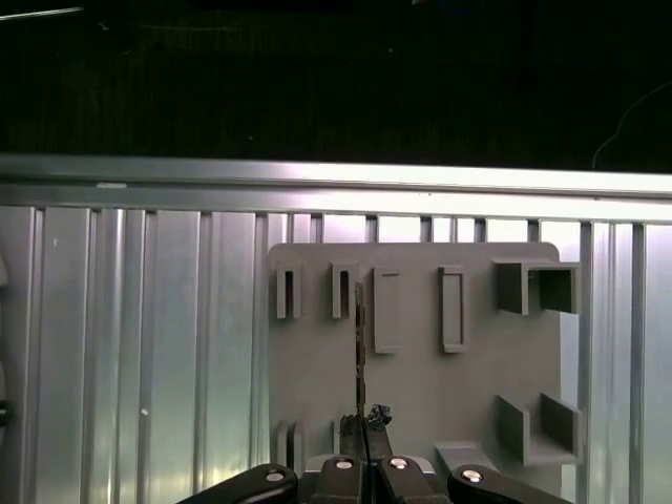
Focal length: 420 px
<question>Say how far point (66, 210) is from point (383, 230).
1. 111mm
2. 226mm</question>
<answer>2.</answer>
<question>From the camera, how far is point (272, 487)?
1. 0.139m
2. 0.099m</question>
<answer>2.</answer>
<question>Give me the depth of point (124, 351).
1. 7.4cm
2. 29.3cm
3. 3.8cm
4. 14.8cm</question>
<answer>2.</answer>
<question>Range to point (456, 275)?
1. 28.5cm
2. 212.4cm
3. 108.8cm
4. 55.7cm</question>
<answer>1.</answer>
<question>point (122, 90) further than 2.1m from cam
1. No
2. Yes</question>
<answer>1.</answer>
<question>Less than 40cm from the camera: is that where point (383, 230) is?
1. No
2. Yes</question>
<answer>2.</answer>
